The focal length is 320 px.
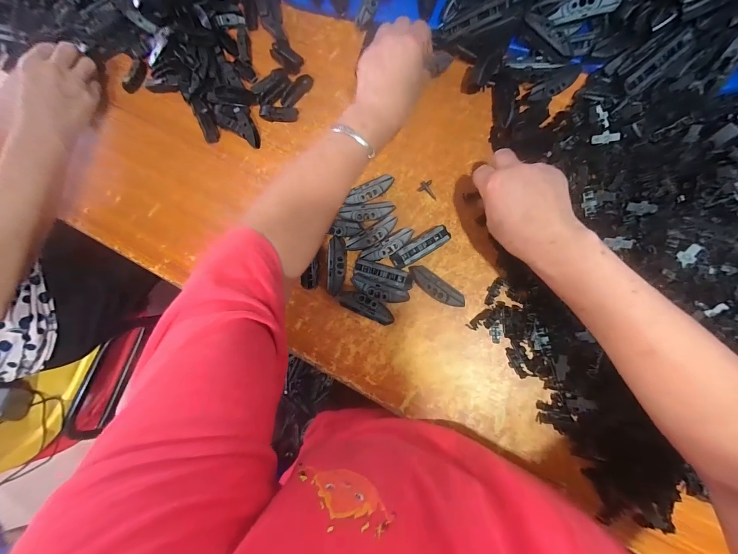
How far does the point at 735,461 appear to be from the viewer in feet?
0.685

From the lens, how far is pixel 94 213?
1.493 ft

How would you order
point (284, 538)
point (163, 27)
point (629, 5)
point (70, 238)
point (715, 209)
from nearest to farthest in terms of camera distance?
point (284, 538) < point (715, 209) < point (629, 5) < point (163, 27) < point (70, 238)

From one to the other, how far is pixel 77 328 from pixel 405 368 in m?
0.621

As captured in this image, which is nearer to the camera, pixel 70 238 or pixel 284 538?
pixel 284 538

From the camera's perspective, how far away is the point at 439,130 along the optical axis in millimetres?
410

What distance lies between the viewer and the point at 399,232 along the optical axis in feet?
1.255

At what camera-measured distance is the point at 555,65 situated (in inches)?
14.49

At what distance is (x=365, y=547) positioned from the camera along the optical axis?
0.601ft

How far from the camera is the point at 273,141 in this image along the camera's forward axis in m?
0.439

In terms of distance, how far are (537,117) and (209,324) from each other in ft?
1.386

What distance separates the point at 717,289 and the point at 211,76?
0.643 m

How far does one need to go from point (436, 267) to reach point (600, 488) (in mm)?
290

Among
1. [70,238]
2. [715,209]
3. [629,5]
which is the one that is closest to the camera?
[715,209]

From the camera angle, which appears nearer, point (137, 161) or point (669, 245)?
point (669, 245)

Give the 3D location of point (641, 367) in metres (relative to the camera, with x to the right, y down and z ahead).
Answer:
(0.211, 0.070, 0.247)

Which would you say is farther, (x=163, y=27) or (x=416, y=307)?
(x=163, y=27)

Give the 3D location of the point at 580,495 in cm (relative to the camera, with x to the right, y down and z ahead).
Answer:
(22.4, 23.1, 33.7)

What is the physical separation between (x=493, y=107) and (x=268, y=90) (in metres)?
0.301

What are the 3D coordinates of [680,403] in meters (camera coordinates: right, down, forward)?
(0.225, 0.091, 0.230)

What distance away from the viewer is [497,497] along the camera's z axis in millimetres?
246

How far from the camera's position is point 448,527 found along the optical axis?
0.709 ft

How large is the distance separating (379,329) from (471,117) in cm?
29.5
